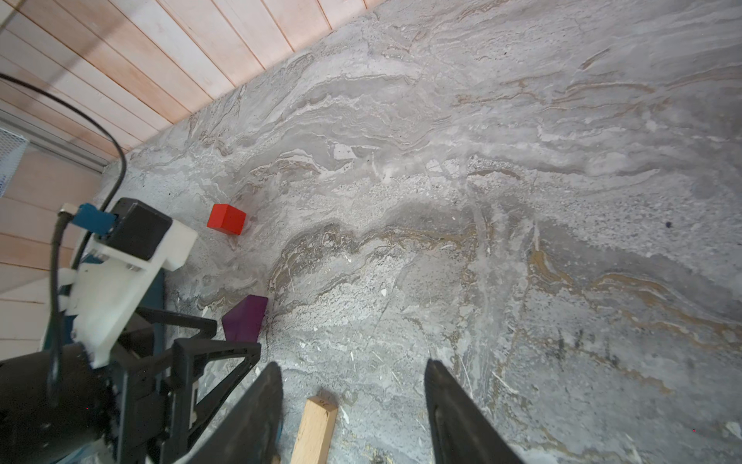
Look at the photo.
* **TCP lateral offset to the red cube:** Left 0.165 m
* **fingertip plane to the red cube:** 0.238 m
